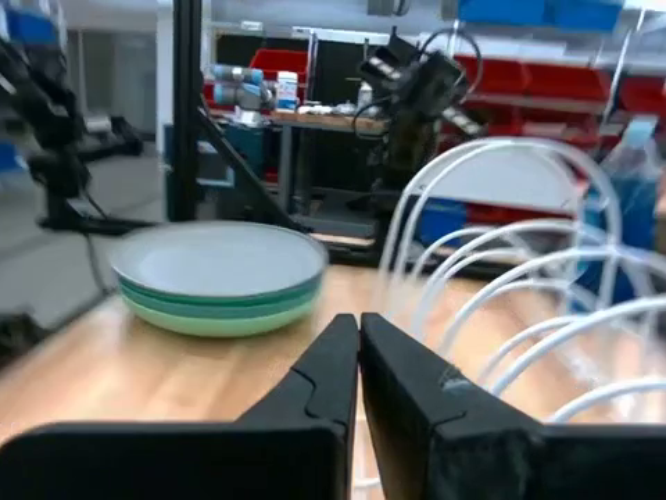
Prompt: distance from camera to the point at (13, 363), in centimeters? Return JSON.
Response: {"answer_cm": 40.3}

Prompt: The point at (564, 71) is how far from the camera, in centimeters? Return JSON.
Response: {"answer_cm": 322.5}

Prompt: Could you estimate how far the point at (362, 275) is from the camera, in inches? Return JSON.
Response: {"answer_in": 29.1}

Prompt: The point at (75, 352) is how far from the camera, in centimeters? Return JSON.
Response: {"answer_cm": 44.1}

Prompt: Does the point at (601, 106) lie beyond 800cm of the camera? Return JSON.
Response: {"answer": false}

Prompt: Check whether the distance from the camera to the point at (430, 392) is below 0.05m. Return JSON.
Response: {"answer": false}

